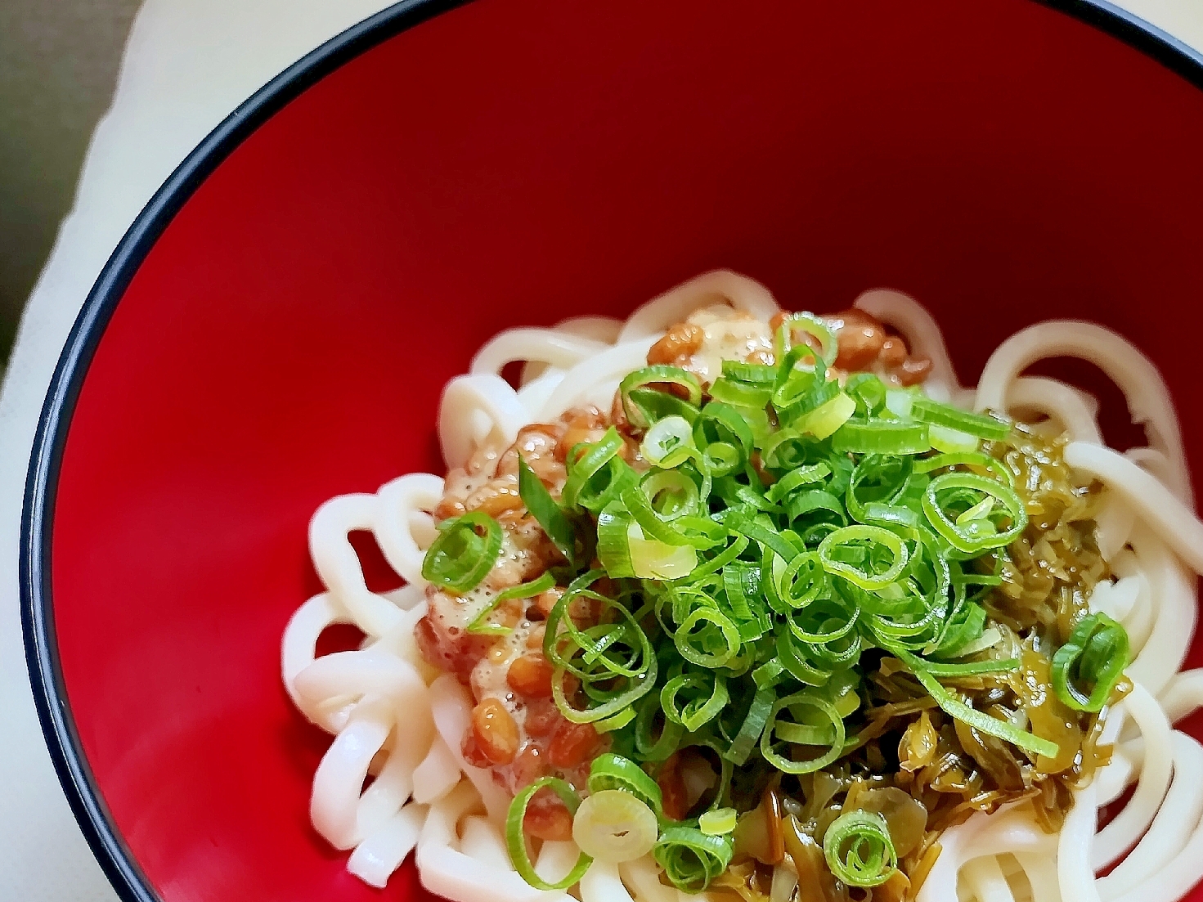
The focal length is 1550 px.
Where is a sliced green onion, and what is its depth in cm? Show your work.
Pixel: (976, 715)
Opposite edges: (893, 649), (1052, 757)
Apparent size = sqrt((1052 - 893)^2 + (757 - 649)^2) = 192 px
Physical size ≈ 2.6 cm
Depth = focal length * physical size / apparent size = 1550 * 2.6 / 192 = 21.0 cm
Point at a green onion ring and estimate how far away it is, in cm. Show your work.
Pixel: (520, 834)
Opposite edges: (535, 782), (545, 888)
Apparent size = sqrt((545 - 535)^2 + (888 - 782)^2) = 106 px
Physical size ≈ 1.4 cm
Depth = focal length * physical size / apparent size = 1550 * 1.4 / 106 = 20.5 cm
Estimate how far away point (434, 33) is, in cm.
21.9
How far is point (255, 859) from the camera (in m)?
0.21
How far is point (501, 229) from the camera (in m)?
0.24
